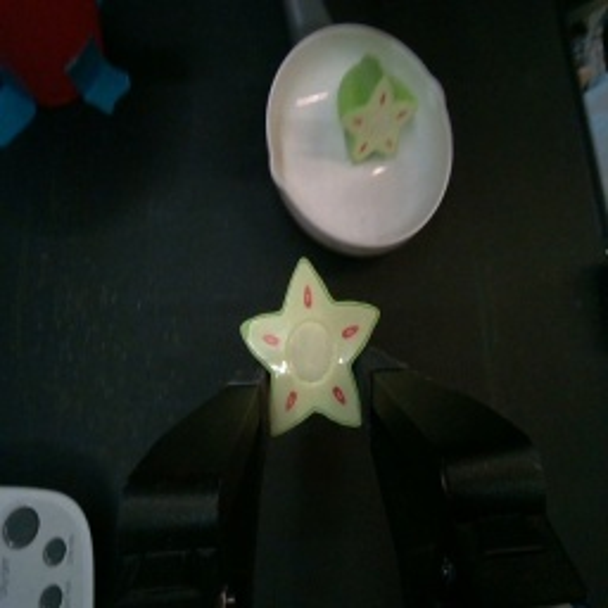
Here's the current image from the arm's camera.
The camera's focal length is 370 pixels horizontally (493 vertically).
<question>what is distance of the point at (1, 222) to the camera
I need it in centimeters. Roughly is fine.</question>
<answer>22</answer>
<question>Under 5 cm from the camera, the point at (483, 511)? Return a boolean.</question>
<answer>False</answer>
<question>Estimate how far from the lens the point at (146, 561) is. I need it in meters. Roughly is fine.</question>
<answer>0.07</answer>
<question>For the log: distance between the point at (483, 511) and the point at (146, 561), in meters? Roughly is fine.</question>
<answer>0.06</answer>
